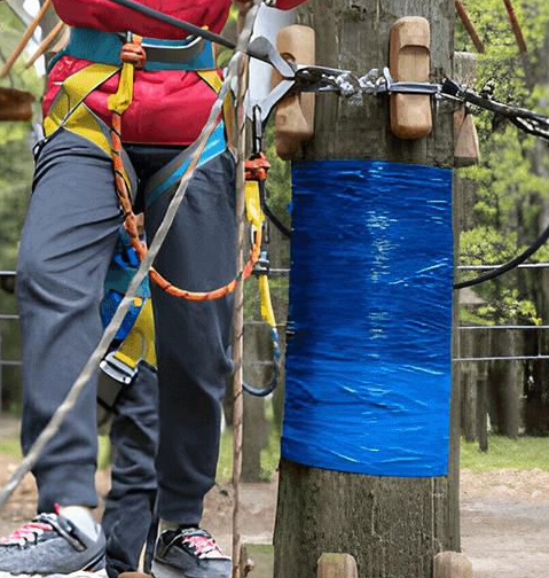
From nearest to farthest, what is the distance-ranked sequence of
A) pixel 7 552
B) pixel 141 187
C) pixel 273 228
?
pixel 7 552 → pixel 141 187 → pixel 273 228

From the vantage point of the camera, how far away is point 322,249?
3197mm

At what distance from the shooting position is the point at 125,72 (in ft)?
8.33

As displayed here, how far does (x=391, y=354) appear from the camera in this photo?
3.14 m

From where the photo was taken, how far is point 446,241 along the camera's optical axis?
322 centimetres

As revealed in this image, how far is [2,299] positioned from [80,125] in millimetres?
16851

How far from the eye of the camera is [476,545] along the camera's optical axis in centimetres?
749

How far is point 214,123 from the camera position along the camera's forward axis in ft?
7.42

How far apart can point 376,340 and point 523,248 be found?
5.68m

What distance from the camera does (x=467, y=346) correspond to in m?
7.59

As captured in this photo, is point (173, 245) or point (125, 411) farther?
point (125, 411)

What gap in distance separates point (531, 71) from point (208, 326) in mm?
8070

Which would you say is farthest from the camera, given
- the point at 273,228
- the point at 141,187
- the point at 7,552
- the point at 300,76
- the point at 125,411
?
the point at 273,228

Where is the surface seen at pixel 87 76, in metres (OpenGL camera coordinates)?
(-0.39, 0.44, -2.59)

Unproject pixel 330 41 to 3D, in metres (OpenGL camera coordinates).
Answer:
(0.15, 0.65, -3.25)

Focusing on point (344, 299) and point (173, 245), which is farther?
point (344, 299)

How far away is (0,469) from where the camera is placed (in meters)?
13.2

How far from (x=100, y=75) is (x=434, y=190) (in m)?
1.01

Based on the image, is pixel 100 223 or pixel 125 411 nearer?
pixel 100 223

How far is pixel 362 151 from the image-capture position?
319 centimetres

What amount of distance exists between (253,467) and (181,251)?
6.71 meters

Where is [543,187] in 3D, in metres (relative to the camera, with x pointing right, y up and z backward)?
(1.94, 0.73, -8.99)

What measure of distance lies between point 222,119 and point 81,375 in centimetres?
81
